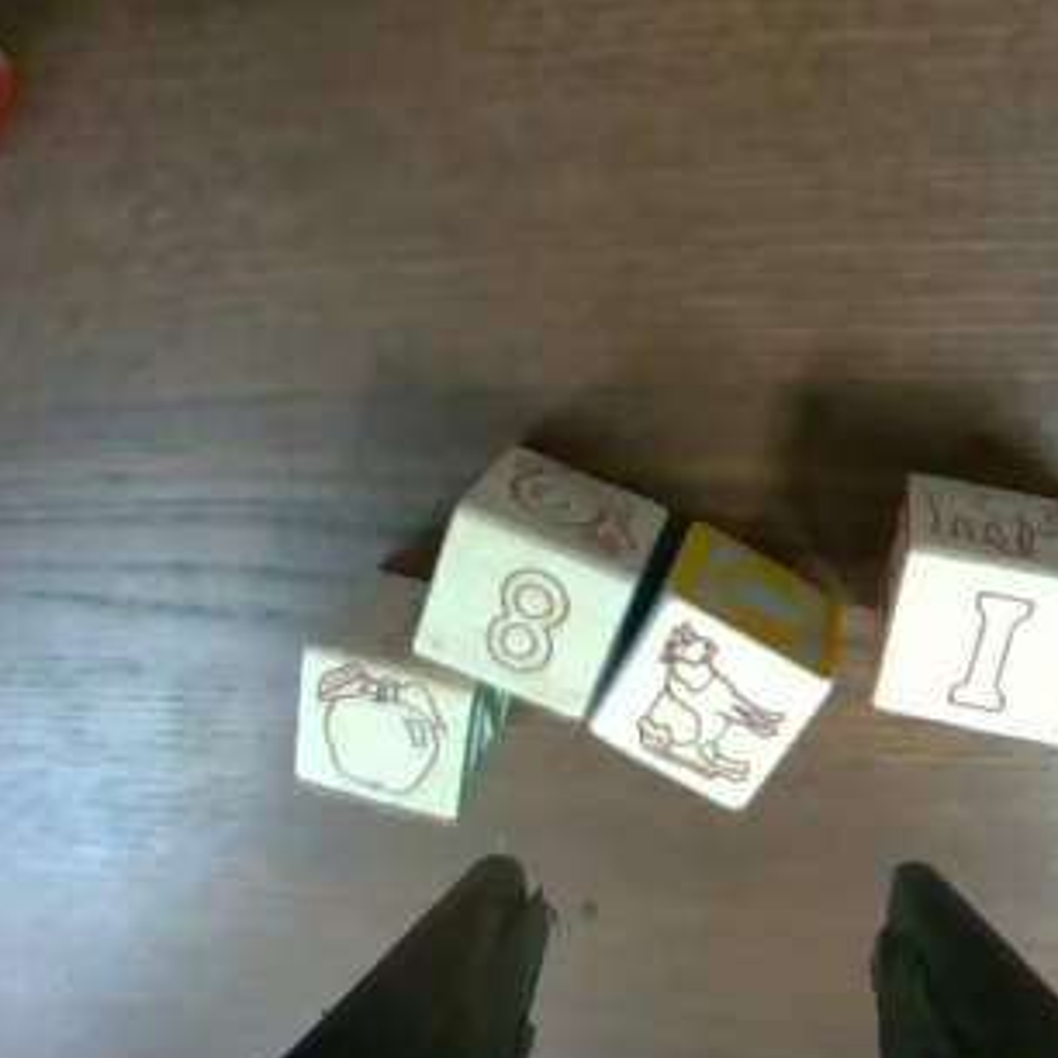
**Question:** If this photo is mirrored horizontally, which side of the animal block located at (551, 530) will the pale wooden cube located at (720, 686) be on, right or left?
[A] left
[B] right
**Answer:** A

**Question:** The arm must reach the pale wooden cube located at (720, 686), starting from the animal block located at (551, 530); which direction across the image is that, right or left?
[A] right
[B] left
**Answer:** A

